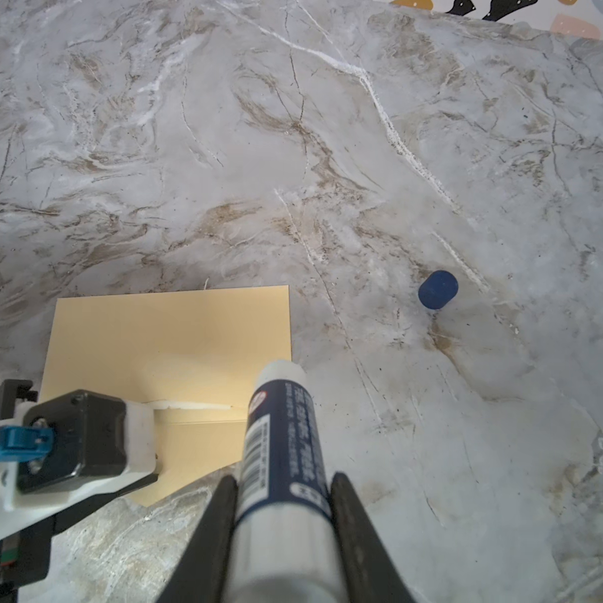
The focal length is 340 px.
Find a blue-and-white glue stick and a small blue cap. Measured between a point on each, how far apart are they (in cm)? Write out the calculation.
Blue-and-white glue stick: at (286, 558), depth ≈ 6.4 cm
Small blue cap: at (440, 287), depth ≈ 28.0 cm
Gap in the image plane ≈ 14.0 cm
Depth gap = 28.0 - 6.4 = 21.6 cm
Distance = √(gap in the image plane² + depth gap²) = √(14.0² + 21.6²) = 25.7 cm
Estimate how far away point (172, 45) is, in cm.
41.8
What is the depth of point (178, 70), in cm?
40.5
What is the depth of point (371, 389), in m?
0.28
